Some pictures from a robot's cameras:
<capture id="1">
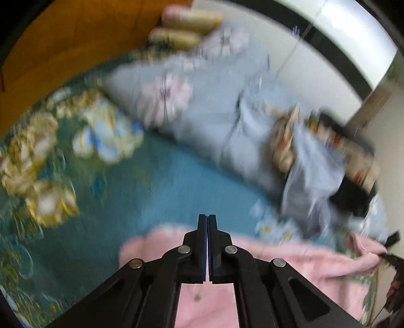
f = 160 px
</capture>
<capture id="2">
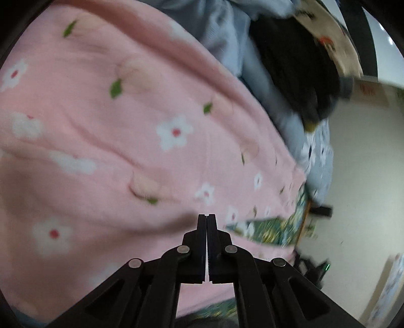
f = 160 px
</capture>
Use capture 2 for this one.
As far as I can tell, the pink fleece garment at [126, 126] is 11.4 cm from the camera.
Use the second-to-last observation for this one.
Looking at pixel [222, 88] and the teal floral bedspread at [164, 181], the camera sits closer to the teal floral bedspread at [164, 181].
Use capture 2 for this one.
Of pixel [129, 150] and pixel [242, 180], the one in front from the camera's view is pixel [129, 150].
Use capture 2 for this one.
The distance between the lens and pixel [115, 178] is 11.5 cm.
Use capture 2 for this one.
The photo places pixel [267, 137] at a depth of 25.8 cm.
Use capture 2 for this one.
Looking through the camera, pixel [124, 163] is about 12.0 cm away.
